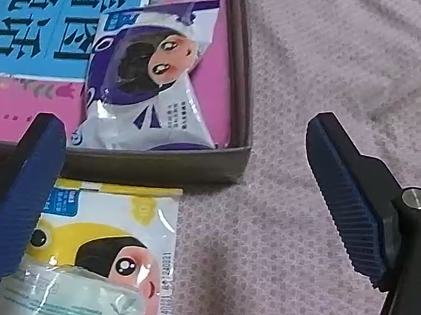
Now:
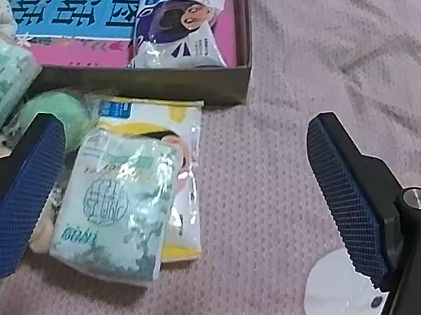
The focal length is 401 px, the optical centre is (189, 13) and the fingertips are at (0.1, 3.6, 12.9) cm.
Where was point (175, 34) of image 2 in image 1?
[139, 91]
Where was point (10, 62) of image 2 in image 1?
out of view
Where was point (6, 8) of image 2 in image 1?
out of view
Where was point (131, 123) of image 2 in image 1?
[79, 224]
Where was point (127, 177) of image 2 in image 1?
out of view
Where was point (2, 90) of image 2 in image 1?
out of view
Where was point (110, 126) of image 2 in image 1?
[50, 230]
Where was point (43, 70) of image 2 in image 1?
out of view
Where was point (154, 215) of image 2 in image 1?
out of view
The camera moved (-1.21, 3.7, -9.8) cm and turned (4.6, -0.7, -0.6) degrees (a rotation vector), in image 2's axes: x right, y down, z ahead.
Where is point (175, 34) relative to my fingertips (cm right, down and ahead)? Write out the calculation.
Same point in image 1: (139, 91)
Lens distortion: small
Corrected for the turn = (139, 91) rotated by (-4.6, 0.7, 0.6) degrees = (142, 124)
Parallax in y = 124 - 34 = 90 px
Pixels from centre = 124 - 13 = 111 px
Depth = (focal length * move down - pixels from centre * move ahead) / parallax = (401 * 3.7 - 111 * (-9.8)) / 90 = (1483.7 - (-1087.8)) / 90 = 2571.5 / 90 = 28.6 cm
Right of the camera = (x - centre x) * depth / focal length = (175 - 189) * 28.6 / 401 = -1.0 cm
Down from the camera = (y - centre y) * depth / focal length = (34 - 13) * 28.6 / 401 = 1.5 cm
From the fingertips = (right, down, depth) - fingertips = (-1.0, 1.5, 28.6) - (0.1, 3.6, 12.9) = (-1.1, -2.1, 15.7) cm
Is that point where the fingertips would close? no
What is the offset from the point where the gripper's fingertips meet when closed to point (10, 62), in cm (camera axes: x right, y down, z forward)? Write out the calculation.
Same point in image 1: out of view, so can't triangulate
Depth: about 23.5 cm
Right of the camera: about -11.4 cm
Down from the camera: about 3.1 cm
From the fingertips = (right, down, depth) - fingertips = (-11.4, 3.1, 23.5) - (0.1, 3.6, 12.9) = (-11.5, -0.5, 10.6) cm
Is that point where the fingertips would close? no
